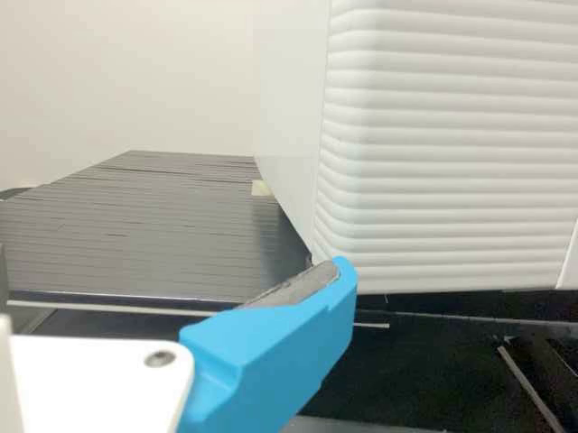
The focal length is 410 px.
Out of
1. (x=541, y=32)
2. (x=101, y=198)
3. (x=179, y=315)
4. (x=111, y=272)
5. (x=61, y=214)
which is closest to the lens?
(x=541, y=32)

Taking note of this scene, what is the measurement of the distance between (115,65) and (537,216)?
92.7cm

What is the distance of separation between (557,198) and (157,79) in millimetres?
875

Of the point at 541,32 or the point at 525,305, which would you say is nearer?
the point at 541,32

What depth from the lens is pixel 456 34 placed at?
165 millimetres

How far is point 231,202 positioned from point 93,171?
276mm

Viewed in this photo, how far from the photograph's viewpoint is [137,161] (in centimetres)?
74.8

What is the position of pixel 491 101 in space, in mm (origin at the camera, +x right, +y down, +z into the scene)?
(87, -49, 176)

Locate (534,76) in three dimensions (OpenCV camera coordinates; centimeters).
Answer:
(10.5, -6.0, 17.4)

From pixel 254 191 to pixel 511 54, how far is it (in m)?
0.42

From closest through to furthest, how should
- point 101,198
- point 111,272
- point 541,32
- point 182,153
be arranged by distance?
point 541,32, point 111,272, point 101,198, point 182,153

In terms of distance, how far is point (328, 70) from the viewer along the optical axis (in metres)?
0.19

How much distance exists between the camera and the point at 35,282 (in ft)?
0.94

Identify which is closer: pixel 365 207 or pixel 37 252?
pixel 365 207

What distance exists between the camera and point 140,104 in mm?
925

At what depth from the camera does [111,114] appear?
3.072ft

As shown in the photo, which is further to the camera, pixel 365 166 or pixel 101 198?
pixel 101 198

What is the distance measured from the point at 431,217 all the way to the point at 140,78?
2.863 feet

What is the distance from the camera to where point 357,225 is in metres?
0.19

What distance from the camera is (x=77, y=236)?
37.3 cm

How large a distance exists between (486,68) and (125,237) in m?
0.32

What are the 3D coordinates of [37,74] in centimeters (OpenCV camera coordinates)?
(-56.5, -31.8, 91.9)

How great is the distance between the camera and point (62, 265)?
1.032 feet
